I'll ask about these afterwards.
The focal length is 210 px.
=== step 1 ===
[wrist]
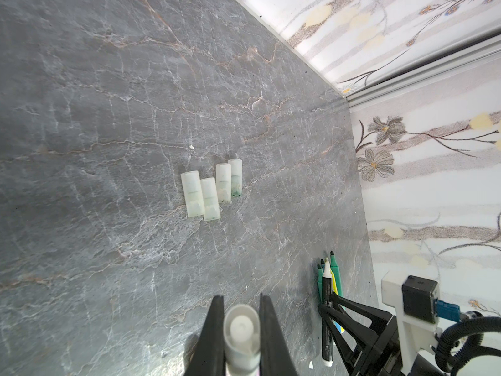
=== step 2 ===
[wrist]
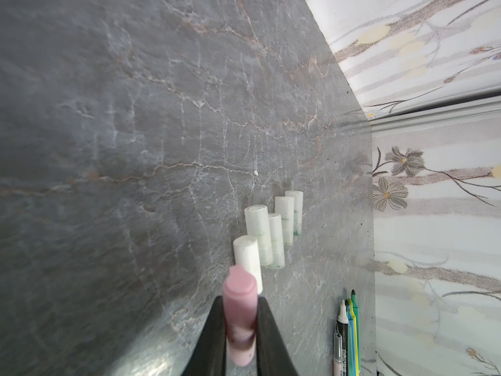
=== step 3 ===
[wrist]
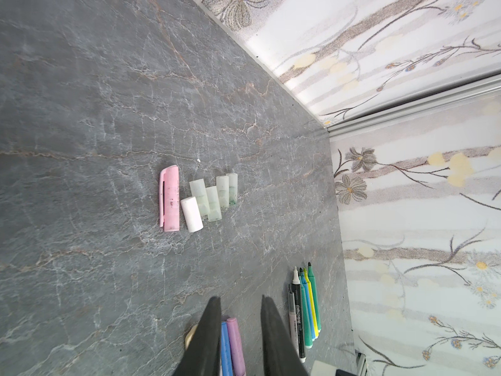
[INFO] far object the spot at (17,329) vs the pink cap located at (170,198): pink cap located at (170,198)
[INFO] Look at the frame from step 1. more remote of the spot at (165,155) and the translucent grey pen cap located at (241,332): spot at (165,155)
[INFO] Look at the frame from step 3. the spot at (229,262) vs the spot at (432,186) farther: spot at (432,186)
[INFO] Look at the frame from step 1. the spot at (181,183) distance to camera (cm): 18
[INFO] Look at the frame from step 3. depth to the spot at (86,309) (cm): 14
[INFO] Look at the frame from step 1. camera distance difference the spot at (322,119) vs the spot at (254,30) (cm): 16
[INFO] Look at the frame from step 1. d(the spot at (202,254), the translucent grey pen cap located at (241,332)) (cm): 12
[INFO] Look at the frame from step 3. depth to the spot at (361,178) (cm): 75
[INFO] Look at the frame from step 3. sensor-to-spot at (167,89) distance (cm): 21
